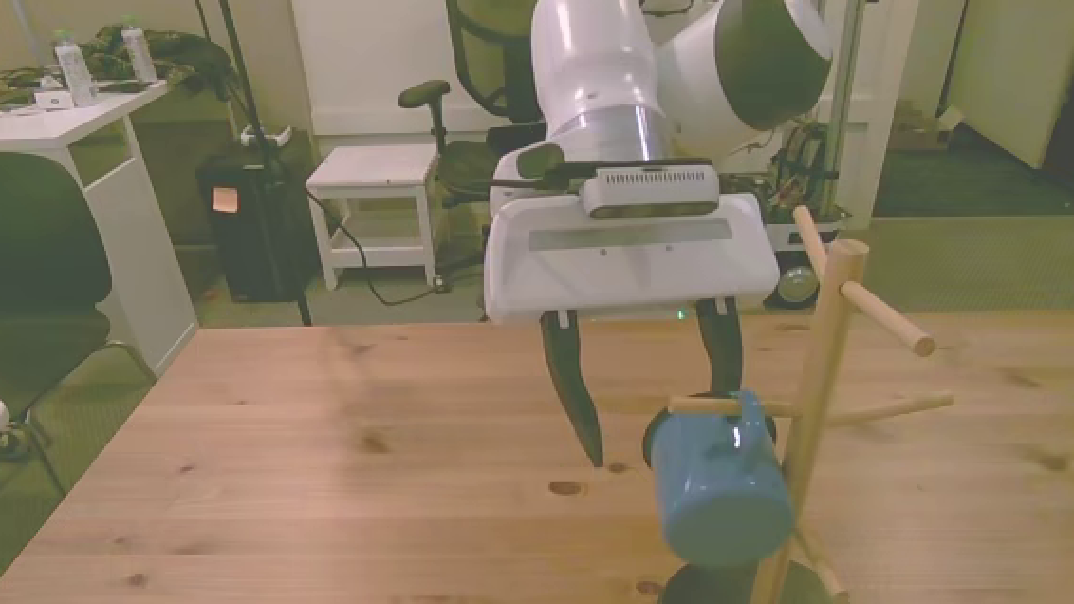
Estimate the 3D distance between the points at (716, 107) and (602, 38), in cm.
9.6
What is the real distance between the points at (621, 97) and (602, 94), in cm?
1.3
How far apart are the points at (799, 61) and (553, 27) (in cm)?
17.0
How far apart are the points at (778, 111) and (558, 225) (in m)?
0.181
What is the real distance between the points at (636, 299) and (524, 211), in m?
0.099
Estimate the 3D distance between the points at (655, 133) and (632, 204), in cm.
4.8
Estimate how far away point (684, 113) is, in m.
0.550
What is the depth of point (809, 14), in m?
0.509
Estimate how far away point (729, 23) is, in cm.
51.1
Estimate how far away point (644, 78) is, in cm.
51.6
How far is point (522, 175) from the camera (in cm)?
48.3
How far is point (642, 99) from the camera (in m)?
0.503
